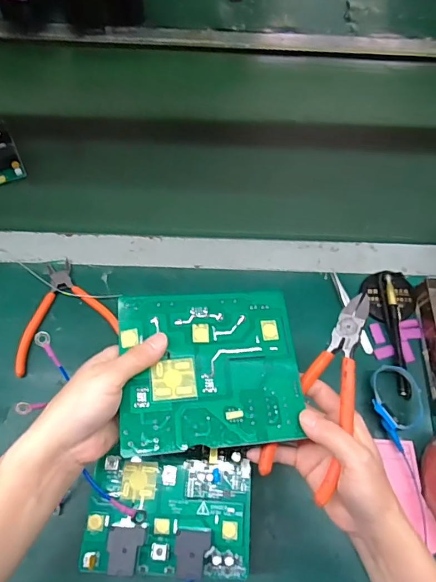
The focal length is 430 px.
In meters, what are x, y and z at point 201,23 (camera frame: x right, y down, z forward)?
(-0.030, -0.491, 0.782)

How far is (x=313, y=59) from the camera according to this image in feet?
2.526

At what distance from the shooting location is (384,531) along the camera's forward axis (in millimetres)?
280

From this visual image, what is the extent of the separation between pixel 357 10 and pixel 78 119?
0.573 metres

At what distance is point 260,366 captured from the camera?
0.318 m

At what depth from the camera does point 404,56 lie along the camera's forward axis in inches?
30.39

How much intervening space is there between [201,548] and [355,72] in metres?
0.769

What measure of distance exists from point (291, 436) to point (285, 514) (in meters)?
0.191

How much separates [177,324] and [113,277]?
0.250m

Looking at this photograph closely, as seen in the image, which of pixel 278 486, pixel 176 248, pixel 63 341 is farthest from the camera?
pixel 176 248

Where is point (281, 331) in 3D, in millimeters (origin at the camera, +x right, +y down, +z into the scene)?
(49, 32, 333)

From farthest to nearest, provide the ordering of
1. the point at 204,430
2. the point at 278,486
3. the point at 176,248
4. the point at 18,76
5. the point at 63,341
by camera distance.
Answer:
the point at 18,76, the point at 176,248, the point at 63,341, the point at 278,486, the point at 204,430

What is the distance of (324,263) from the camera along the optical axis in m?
0.569

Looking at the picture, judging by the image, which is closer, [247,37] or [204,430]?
[204,430]

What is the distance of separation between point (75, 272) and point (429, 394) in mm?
453

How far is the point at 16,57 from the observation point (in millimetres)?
737

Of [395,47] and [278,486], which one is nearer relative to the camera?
[278,486]

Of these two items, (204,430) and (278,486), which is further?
(278,486)

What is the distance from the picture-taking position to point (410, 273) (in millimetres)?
565

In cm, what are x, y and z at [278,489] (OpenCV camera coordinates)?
(6.3, 20.9, 44.7)

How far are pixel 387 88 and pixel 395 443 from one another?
0.594 meters

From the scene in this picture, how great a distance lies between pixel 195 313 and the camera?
12.92 inches

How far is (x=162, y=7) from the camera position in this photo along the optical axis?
77.7 centimetres
